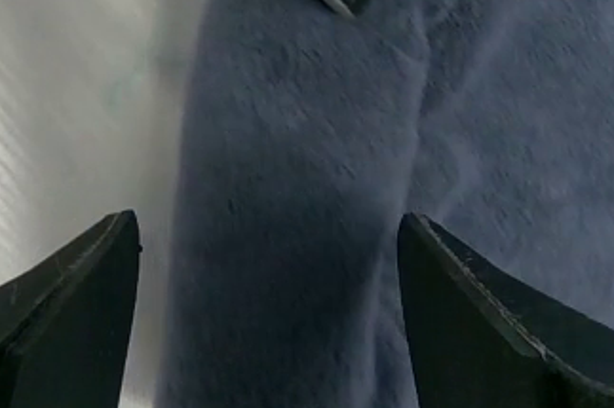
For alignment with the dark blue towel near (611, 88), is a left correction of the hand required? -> No.
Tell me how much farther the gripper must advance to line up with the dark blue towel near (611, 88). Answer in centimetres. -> 5.6 centimetres ahead.
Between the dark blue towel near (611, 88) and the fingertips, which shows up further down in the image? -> The fingertips are further down in the image.
